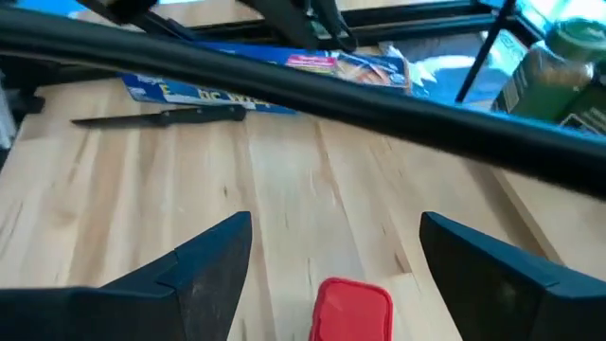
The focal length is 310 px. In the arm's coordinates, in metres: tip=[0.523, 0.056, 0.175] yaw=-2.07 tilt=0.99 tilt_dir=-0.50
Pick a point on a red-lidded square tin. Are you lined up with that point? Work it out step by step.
Red-lidded square tin: at (352, 305)
Where the gripper would land, going straight down: (324, 298)
Offset right in the image ≈ 0.017 m
Offset up in the image ≈ -0.004 m
Image right, in the arm's axes = (cos(yaw), sin(yaw)) = (cos(-2.07), sin(-2.07)) = (-0.479, -0.878)
Image up, in the arm's axes = (-sin(yaw), cos(yaw)) = (0.878, -0.479)
Move = offset right * image right + offset up * image up = 0.017 * (-0.479, -0.878) + (-0.004) * (0.878, -0.479) = (-0.012, -0.013) m
New position = tip + move = (0.523, 0.056) + (-0.012, -0.013) = (0.511, 0.043) m
Distance to move = sqrt((-0.012)^2 + (-0.013)^2) = 0.018 m
Lined up (within 0.02 m)? 0.018 < 0.02, so yes
